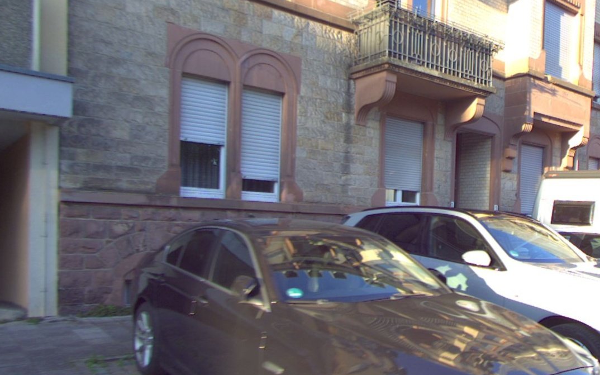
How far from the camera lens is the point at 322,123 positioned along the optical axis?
33.3ft

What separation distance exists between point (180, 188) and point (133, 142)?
995 mm

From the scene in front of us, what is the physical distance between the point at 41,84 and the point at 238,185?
12.5 feet

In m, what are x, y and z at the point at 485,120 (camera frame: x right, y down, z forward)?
(4.31, -1.50, 12.60)

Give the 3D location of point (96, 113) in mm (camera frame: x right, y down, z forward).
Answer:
(-2715, -945, 8186)

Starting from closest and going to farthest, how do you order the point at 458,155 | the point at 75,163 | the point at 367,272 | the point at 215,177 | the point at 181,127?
the point at 367,272 < the point at 75,163 < the point at 181,127 < the point at 215,177 < the point at 458,155

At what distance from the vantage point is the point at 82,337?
651 centimetres

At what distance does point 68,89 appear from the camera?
724 cm

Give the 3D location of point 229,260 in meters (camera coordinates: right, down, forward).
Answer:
(-0.52, 0.53, 4.25)

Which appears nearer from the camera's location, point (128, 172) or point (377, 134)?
point (128, 172)

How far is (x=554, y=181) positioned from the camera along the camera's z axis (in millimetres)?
10253

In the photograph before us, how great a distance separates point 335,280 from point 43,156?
477 cm

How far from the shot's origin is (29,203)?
25.3 feet

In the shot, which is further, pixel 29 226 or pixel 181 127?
pixel 181 127

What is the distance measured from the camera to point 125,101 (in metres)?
8.39

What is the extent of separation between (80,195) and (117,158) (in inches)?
28.7

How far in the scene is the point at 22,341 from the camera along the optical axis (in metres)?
6.32

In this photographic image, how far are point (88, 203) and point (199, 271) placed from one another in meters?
4.05

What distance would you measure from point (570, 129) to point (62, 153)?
12.1 metres

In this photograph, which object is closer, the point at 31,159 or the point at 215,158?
the point at 31,159

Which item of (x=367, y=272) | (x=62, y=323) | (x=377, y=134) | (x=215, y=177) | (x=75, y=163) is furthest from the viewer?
(x=377, y=134)

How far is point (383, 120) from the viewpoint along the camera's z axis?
36.0 feet

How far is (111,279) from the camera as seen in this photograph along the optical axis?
817 cm
